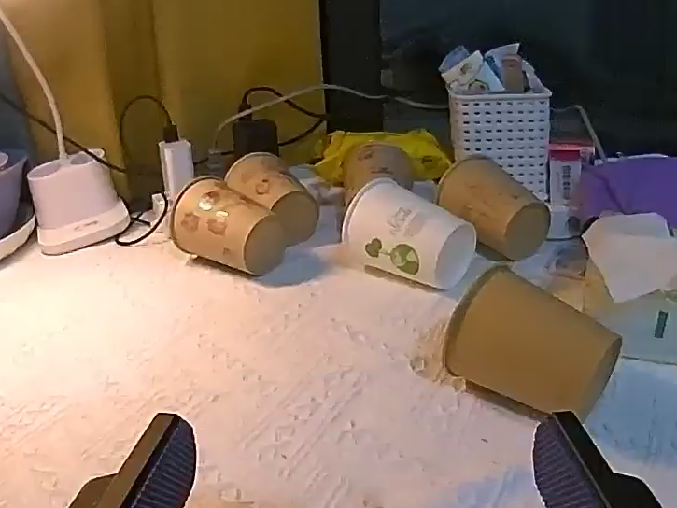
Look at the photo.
The physical width of the plain brown paper cup at (x=520, y=344) comes out to 58 mm.
For the plain brown paper cup at (x=520, y=344) versus the desk lamp at (x=74, y=196), the deeper object is the desk lamp.
